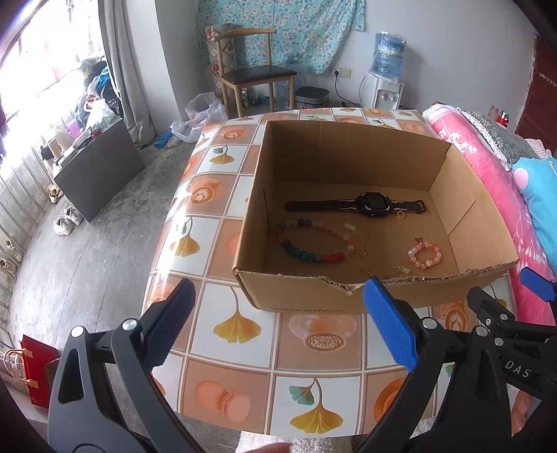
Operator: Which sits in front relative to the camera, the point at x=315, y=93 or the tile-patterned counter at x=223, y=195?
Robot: The tile-patterned counter at x=223, y=195
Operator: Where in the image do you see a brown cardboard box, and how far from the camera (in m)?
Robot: x=299, y=293, 0.157 meters
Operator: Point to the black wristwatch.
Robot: x=369, y=204
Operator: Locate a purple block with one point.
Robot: Can't see any purple block
